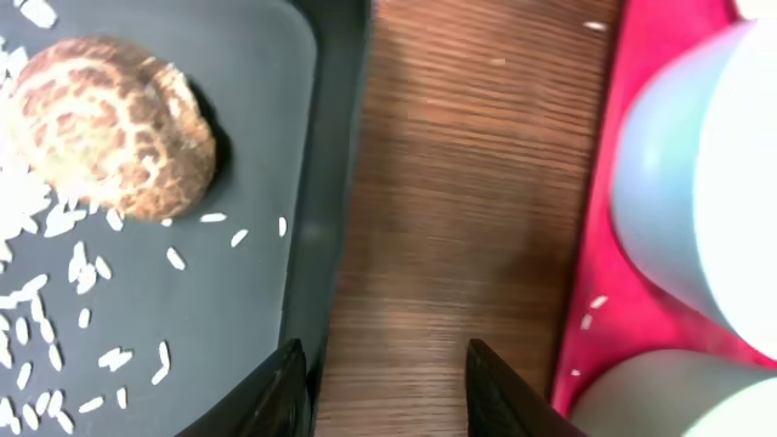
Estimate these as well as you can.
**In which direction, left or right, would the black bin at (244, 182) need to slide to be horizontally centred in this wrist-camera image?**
Right

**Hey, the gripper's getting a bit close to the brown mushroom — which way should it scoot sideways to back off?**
Right

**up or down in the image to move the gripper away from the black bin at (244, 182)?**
Down

